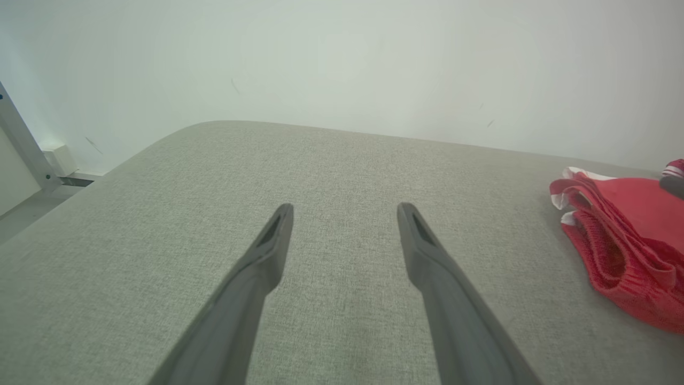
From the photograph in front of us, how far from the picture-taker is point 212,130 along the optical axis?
1.394 feet

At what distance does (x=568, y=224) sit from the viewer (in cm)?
24.9

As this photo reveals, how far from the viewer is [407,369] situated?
0.155 metres

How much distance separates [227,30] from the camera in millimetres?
518

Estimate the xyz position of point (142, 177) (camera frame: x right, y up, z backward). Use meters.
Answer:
(-0.234, 0.030, -0.299)

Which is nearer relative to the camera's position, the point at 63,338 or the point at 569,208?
the point at 63,338

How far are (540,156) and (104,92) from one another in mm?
939

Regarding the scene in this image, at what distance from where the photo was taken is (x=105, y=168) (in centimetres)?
71.5

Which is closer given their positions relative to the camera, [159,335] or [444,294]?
[444,294]

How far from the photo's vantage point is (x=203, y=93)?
23.22 inches

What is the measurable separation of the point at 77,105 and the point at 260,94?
48.8cm

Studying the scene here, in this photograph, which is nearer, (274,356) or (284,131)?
(274,356)

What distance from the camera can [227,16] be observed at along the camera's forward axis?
1.658 ft

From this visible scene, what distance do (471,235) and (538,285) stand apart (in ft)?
0.212

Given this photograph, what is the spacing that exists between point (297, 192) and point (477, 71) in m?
0.485

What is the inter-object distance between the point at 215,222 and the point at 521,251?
27.8cm

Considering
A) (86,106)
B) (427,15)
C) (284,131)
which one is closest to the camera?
(284,131)

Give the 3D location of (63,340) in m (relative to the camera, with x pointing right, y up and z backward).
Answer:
(-0.177, -0.089, -0.152)

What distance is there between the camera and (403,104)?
22.44 inches

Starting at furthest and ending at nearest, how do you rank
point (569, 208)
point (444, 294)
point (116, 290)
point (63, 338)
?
point (569, 208) > point (116, 290) > point (63, 338) > point (444, 294)

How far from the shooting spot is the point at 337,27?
50.1 cm

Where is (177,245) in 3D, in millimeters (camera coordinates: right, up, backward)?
(-138, -36, -214)

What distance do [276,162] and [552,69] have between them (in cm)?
58.6
